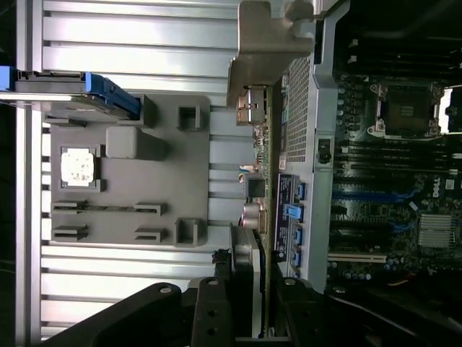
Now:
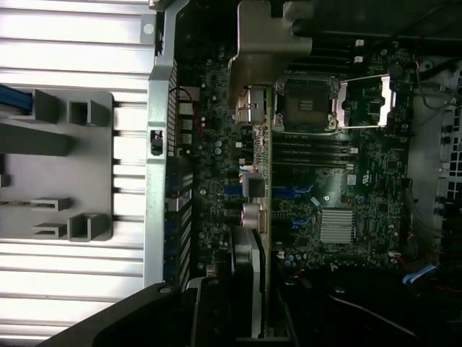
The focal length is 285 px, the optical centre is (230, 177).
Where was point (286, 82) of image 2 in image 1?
[388, 88]
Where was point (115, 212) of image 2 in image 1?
[209, 217]
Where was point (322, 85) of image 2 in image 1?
[423, 91]
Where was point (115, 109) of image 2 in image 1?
[211, 113]
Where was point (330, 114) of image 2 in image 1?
[431, 120]
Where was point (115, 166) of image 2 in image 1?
[210, 171]
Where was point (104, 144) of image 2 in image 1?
[202, 148]
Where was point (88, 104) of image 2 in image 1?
[196, 109]
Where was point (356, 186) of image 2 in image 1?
[454, 190]
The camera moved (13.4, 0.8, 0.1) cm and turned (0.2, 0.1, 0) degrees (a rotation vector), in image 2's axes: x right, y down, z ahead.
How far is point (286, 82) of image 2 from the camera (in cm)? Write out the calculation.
In image 1: (388, 88)
Lens distortion: small
With the camera's turn undone = (388, 88) rotated by (-0.2, -0.1, 0) degrees = (387, 89)
Shift in x = 387 - 286 = 101 px
Pixels from centre = 387 - 230 = 157 px
Depth = (focal length * move right - pixels from centre * move ahead) / shift = (285 * 13.4 - 157 * 0.1) / 101 = (3819 - 15.7) / 101 = 3803.3 / 101 = 37.7 cm
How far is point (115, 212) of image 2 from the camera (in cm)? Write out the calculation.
In image 1: (209, 217)
Lens distortion: small
With the camera's turn undone = (209, 217) rotated by (-0.2, -0.1, 0) degrees = (208, 218)
Shift in x = 208 - 115 = 93 px
Pixels from centre = 208 - 230 = -22 px
Depth = (focal length * move right - pixels from centre * move ahead) / shift = (285 * 13.4 - (-22) * 0.1) / 93 = (3819 - (-2.2)) / 93 = 3821.2 / 93 = 41.1 cm
